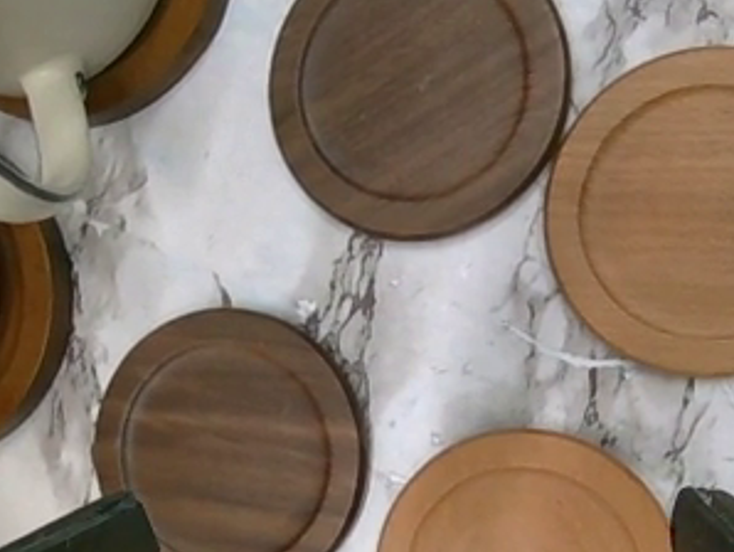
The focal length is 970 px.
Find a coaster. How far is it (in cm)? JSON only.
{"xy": [713, 200], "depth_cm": 26.4}
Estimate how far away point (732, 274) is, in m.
0.264
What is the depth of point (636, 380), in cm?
27.6
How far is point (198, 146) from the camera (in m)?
0.301
